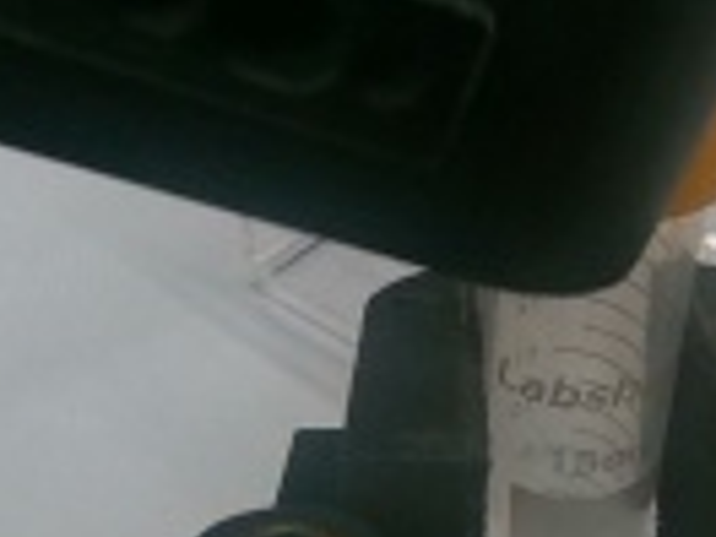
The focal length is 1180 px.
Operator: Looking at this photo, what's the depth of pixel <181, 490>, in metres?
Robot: 0.239
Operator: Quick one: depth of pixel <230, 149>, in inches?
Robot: 2.5
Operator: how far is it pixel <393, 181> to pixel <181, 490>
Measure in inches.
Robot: 7.3
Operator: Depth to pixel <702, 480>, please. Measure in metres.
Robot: 0.083
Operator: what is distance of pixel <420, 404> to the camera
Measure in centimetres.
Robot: 8.0
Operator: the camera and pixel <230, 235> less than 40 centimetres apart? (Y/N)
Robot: Y
